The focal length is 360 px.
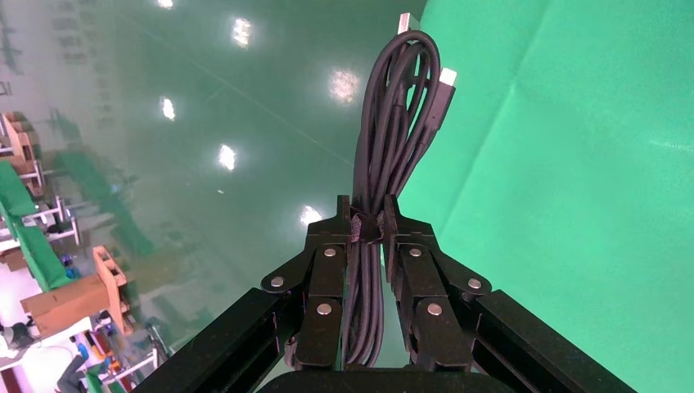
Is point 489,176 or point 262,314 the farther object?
point 489,176

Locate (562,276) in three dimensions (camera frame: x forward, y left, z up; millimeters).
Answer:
(360, -218, -77)

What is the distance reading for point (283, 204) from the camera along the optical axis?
614 millimetres

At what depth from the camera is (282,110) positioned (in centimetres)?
53.8

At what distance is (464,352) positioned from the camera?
8.2cm

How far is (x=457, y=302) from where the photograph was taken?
0.107 metres

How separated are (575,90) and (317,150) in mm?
322

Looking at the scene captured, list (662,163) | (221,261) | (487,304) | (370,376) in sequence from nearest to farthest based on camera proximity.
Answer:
(370,376) → (487,304) → (662,163) → (221,261)

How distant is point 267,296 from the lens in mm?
102

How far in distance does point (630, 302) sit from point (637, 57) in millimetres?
218

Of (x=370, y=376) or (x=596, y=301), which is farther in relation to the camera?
(x=596, y=301)

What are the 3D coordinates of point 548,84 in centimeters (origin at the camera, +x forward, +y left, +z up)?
(31.5, -17.9, 10.3)

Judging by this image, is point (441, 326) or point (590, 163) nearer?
point (441, 326)

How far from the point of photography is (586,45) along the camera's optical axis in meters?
0.290

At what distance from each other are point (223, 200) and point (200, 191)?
0.285 feet

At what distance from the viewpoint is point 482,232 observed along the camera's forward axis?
0.398 m

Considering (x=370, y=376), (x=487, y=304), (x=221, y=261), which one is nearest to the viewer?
(x=370, y=376)

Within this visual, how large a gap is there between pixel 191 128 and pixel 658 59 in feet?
2.369

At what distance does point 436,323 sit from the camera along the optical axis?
0.090 metres

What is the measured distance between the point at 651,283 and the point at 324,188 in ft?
1.273

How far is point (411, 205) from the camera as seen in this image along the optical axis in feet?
1.450

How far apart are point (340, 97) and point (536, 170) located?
0.248 metres

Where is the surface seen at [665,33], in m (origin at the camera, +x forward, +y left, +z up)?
(0.261, -0.234, 0.124)
